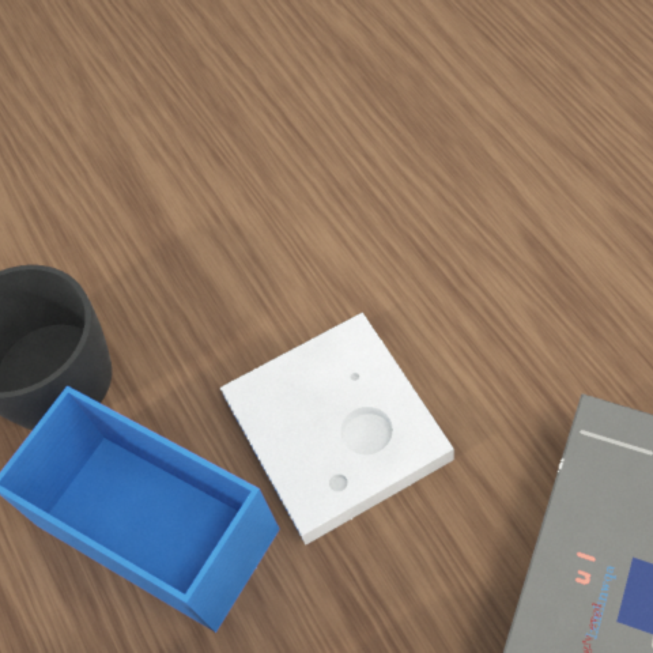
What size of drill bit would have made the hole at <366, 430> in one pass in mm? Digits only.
22
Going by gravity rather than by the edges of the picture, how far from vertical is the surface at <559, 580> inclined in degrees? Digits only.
90
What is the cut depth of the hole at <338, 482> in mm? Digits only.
4
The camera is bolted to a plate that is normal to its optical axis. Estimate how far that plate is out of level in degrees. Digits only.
31
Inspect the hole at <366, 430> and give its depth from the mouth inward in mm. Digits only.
8
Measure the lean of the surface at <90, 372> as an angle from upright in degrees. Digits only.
6
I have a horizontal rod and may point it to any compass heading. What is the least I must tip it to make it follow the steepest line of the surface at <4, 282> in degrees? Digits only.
86
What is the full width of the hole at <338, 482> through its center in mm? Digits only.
8
